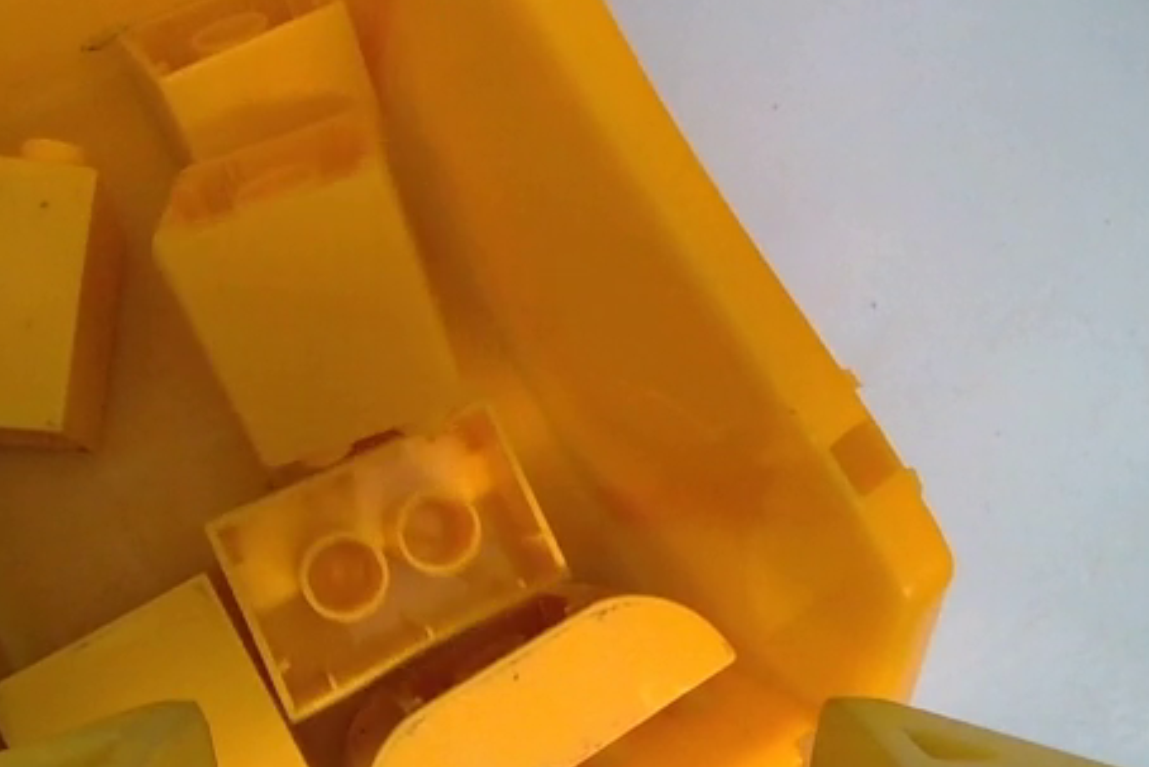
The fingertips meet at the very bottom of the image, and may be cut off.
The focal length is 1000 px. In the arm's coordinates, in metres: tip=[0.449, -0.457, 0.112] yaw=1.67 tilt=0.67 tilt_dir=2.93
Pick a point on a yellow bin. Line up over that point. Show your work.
Yellow bin: at (801, 540)
Going straight down, the gripper lands at: (426, 691)
Gap right in the image: about 0.043 m
Gap up in the image: about 0.021 m
Image right, in the arm's axes = (cos(yaw), sin(yaw)) = (cos(1.67), sin(1.67)) = (-0.099, 0.995)
Image up, in the arm's axes = (-sin(yaw), cos(yaw)) = (-0.995, -0.099)
Move = gap right * image right + gap up * image up = 0.043 * (-0.099, 0.995) + 0.021 * (-0.995, -0.099) = (-0.025, 0.041) m
New position = tip + move = (0.449, -0.457) + (-0.025, 0.041) = (0.424, -0.416) m
Length of the move = sqrt((-0.025)^2 + 0.041^2) = 0.048 m
Already lined up (within 0.02 m)? 0.048 >= 0.02, so no
